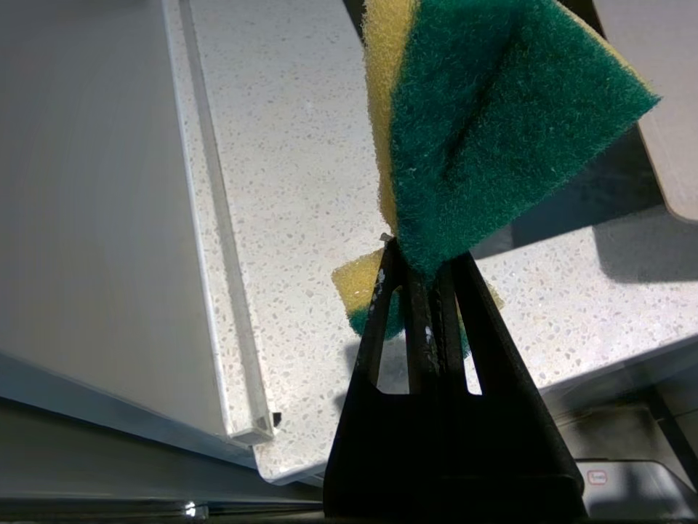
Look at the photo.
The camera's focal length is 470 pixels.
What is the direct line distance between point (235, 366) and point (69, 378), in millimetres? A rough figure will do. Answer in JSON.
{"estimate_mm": 135}
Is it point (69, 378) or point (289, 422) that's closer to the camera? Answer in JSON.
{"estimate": "point (69, 378)"}
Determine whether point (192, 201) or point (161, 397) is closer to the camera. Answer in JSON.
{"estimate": "point (161, 397)"}
